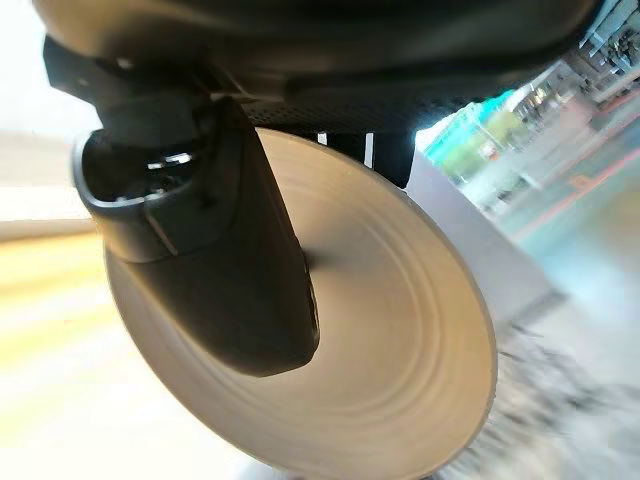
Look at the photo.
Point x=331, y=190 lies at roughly 4 inches from the camera.
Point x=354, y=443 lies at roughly 6 inches from the camera.
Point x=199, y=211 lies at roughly 2 inches from the camera.
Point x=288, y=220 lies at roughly 3 inches from the camera.
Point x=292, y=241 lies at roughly 3 inches from the camera.
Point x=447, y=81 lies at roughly 2 inches from the camera.
